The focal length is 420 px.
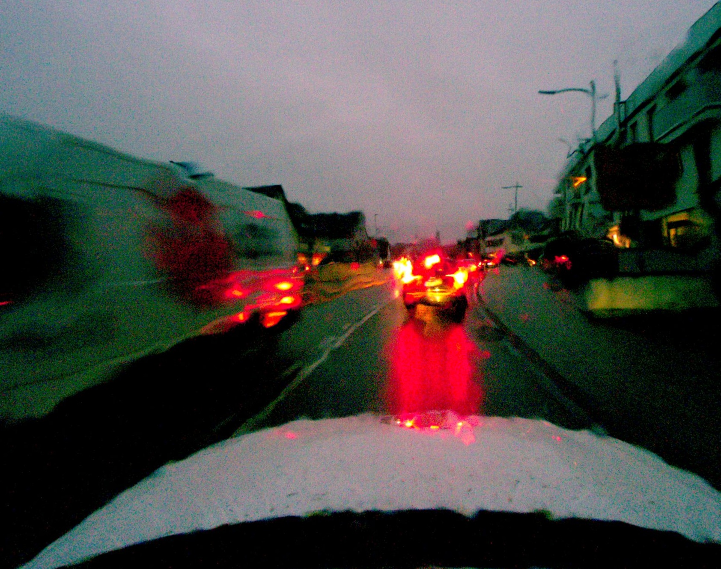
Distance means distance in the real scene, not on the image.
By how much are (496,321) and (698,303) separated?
4.43 m

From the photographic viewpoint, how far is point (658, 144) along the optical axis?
886 cm

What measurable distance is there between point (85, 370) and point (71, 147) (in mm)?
1651

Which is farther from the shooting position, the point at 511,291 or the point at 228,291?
the point at 511,291

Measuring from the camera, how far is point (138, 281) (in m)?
3.69

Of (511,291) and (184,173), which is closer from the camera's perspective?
(184,173)

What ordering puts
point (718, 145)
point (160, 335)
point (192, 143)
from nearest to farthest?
1. point (160, 335)
2. point (192, 143)
3. point (718, 145)

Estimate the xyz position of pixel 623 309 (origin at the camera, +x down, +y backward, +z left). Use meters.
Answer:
(0.56, -8.72, -5.91)

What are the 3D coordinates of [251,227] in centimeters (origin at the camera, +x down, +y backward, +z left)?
(-80, -601, 149)

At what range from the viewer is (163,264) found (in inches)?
159

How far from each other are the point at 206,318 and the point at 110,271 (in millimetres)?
1289

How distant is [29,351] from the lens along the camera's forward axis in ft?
9.06

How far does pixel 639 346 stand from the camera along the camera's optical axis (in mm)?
5979

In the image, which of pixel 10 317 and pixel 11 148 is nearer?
pixel 10 317

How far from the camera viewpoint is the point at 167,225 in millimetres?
4184

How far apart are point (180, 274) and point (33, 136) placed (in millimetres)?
1516

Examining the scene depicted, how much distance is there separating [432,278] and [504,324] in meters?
2.61

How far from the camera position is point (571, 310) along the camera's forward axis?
10.0m

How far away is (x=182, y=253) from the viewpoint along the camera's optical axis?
433cm

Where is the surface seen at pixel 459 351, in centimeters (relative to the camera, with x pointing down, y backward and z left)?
(108, -680, -168)

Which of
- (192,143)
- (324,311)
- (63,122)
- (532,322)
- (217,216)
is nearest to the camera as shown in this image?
(63,122)

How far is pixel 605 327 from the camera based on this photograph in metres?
7.69

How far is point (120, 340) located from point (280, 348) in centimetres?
348
